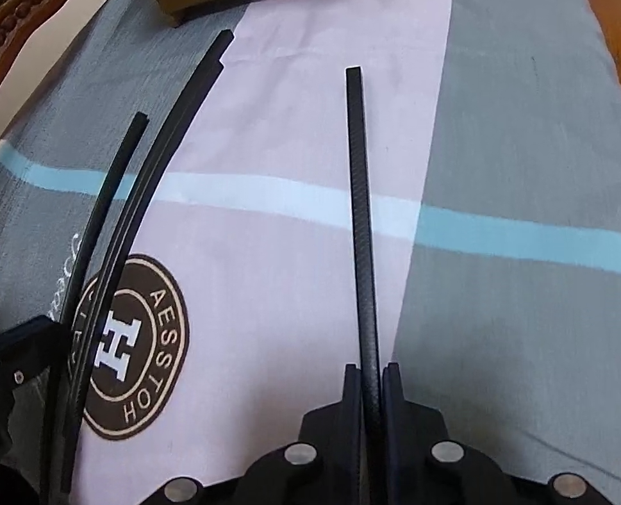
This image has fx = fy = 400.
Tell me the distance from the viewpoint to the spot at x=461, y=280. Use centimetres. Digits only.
13.0
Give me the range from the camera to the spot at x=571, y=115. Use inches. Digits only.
5.5
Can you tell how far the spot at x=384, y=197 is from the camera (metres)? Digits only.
0.151
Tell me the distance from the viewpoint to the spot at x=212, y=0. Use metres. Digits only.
0.224
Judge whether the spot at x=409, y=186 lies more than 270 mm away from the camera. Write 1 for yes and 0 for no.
0
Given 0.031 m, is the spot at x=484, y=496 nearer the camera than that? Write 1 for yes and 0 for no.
0
